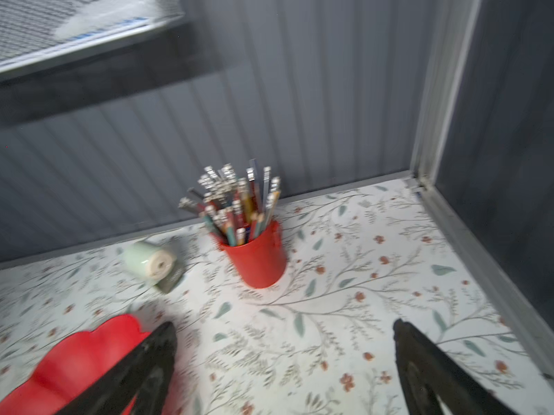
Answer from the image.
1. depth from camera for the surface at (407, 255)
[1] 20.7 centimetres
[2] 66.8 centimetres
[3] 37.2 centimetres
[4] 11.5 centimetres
[3] 37.2 centimetres
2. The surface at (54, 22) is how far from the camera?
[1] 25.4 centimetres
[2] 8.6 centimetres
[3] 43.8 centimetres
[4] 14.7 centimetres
[1] 25.4 centimetres
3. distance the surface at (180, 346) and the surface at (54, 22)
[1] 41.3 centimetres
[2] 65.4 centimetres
[1] 41.3 centimetres
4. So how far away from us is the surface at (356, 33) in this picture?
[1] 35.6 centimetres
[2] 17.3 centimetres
[1] 35.6 centimetres
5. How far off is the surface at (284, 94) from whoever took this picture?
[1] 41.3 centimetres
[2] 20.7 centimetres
[1] 41.3 centimetres
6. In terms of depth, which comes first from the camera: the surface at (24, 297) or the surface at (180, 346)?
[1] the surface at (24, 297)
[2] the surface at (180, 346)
[2] the surface at (180, 346)
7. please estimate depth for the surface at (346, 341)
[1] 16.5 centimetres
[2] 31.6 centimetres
[2] 31.6 centimetres
